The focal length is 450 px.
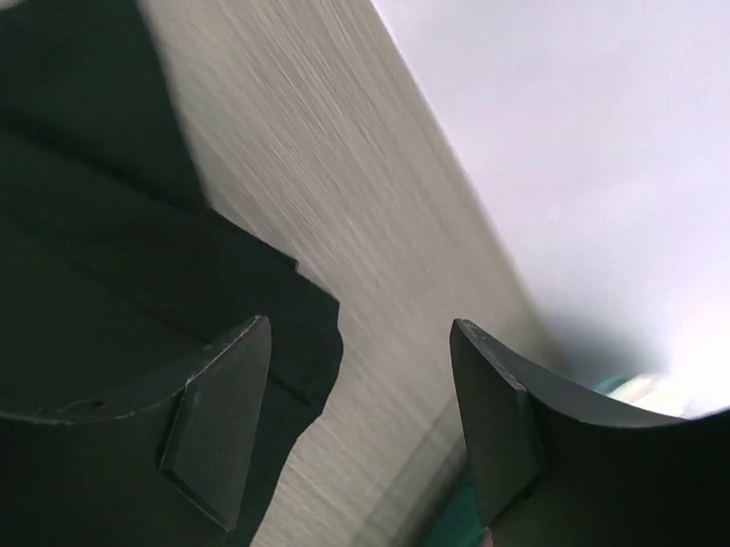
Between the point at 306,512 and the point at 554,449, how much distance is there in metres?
0.24

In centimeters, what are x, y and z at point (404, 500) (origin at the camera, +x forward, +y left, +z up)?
(30.9, -2.6, -15.9)

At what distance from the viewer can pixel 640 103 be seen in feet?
0.71

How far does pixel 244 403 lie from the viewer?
118 millimetres

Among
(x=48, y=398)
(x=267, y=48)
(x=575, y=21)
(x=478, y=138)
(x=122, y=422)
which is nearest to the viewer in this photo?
(x=122, y=422)

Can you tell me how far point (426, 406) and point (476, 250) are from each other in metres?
0.12

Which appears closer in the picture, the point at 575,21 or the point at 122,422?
the point at 122,422

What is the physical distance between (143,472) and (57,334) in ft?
0.51

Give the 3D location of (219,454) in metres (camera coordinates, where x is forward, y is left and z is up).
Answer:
(0.099, 0.033, -0.041)

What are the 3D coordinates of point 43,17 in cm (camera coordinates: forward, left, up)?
(17.8, 13.0, 10.3)

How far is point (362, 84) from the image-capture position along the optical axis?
27.6 centimetres

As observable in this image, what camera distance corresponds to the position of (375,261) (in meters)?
0.29

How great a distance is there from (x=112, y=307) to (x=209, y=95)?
0.11 metres

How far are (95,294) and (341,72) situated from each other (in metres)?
0.18

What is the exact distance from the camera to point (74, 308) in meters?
0.19

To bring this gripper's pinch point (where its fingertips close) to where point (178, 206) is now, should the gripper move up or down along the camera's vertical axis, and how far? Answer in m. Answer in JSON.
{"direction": "up", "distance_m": 0.049}

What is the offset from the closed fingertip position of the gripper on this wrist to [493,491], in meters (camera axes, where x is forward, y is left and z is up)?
(-0.050, -0.031, -0.031)

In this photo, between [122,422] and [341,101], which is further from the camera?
[341,101]

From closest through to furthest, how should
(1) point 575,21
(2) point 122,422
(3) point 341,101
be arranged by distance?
(2) point 122,422 < (1) point 575,21 < (3) point 341,101

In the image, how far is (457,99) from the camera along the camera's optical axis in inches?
11.46

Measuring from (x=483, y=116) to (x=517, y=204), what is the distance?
0.07 m

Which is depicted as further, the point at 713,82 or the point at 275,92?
the point at 275,92

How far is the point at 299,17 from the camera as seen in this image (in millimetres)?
250

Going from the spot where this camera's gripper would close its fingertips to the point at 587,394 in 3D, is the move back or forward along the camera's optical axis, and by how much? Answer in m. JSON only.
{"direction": "back", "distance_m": 0.066}

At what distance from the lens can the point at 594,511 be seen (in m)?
0.06

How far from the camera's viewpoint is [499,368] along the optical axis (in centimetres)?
9.7

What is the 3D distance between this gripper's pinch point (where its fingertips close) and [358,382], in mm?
142
